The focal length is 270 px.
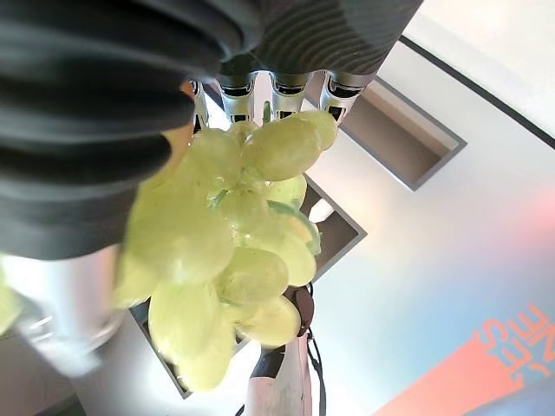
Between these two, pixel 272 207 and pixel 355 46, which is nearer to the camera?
pixel 355 46

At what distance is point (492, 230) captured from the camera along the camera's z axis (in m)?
1.098

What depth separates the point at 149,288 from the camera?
0.078m

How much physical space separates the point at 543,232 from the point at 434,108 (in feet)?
2.169

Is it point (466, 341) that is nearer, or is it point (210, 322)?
point (210, 322)

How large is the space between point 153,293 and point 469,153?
56.96 inches

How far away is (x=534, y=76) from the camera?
963mm

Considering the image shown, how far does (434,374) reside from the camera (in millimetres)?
1090

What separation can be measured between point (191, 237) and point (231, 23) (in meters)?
0.053

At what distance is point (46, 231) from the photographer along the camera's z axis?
0.050m

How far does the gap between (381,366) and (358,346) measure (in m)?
0.116

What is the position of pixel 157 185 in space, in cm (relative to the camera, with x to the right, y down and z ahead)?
(-3.4, -1.2, 9.0)

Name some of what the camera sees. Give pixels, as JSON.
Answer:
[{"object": "grapes", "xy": [238, 254]}]

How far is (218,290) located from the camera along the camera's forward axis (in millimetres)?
93

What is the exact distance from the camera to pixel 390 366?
1133 mm

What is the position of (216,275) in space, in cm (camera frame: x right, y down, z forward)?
(-1.5, 1.7, 8.8)

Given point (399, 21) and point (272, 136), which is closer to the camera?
point (399, 21)

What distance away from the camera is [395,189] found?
1208 mm
